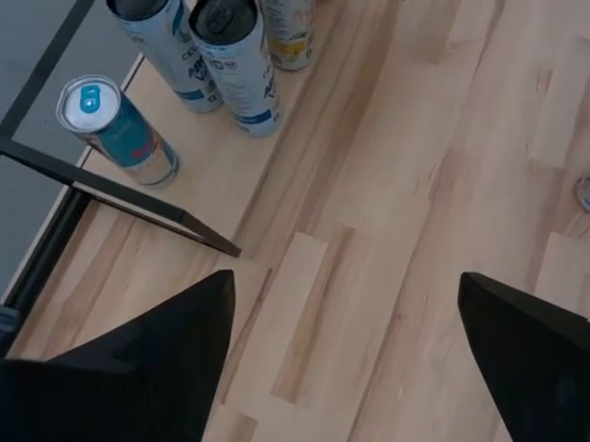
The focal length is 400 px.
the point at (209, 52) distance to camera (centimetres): 31.6
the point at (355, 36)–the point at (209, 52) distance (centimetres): 28.0
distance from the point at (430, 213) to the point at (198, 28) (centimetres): 30.6
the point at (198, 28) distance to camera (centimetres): 31.0
